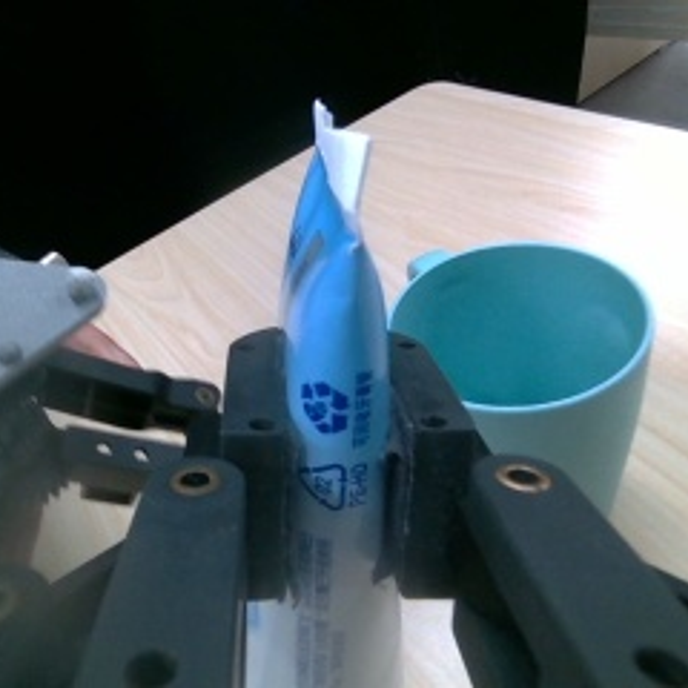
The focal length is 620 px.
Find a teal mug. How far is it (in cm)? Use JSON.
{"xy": [531, 316], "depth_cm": 25.7}
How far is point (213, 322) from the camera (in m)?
0.445
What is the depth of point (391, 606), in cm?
8.8
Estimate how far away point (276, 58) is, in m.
1.113
